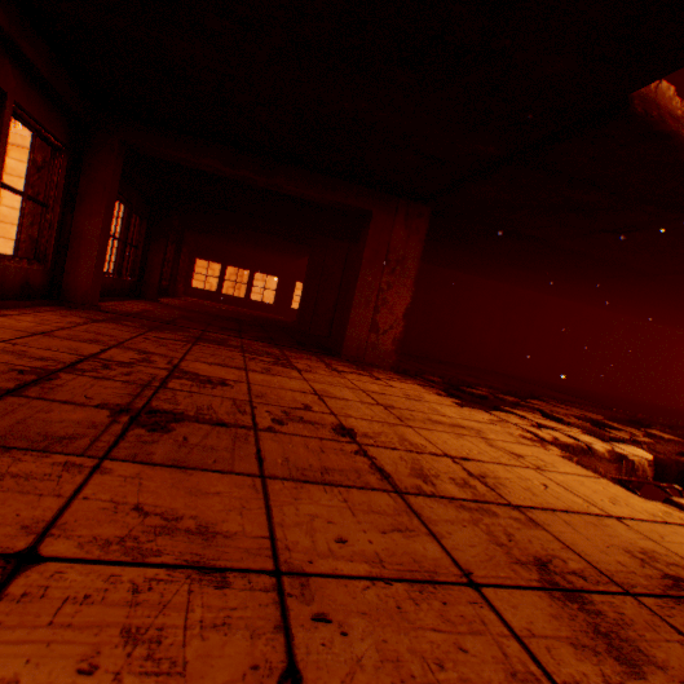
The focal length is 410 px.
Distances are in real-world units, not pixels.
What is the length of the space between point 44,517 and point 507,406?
6039mm

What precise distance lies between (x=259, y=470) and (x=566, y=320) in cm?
1420

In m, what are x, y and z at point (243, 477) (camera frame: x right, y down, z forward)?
(-0.36, 0.50, 1.50)

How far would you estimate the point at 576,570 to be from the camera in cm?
138

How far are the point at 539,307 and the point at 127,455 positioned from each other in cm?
1380

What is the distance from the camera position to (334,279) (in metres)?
11.5

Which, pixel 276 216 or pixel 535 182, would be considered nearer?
pixel 535 182

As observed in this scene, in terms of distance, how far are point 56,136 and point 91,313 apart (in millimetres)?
2115

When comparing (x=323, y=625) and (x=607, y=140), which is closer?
(x=323, y=625)

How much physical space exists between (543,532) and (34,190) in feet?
21.7

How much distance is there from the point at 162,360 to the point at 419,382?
408cm

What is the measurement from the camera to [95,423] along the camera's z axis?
5.52 ft

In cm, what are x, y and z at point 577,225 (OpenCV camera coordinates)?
(346, -172, 624)

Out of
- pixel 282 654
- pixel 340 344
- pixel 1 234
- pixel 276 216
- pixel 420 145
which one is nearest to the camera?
pixel 282 654

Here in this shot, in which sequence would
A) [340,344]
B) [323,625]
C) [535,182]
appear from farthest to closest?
[340,344] → [535,182] → [323,625]

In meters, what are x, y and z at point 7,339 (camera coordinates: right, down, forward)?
(-2.35, -0.02, 2.81)

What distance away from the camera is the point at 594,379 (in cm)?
1411

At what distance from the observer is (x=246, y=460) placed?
1.66 meters

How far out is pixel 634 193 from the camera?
183 inches

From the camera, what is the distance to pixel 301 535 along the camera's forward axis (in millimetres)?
1205

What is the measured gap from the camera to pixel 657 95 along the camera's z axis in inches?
132

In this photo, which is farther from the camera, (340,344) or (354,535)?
(340,344)

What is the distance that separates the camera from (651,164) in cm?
396
